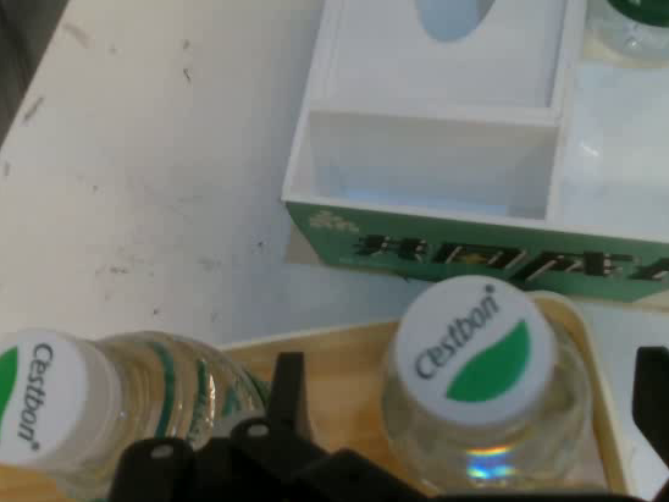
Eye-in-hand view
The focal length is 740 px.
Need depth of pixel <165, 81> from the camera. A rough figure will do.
About 438 millimetres.

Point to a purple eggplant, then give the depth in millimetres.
I don't see any purple eggplant in this image.

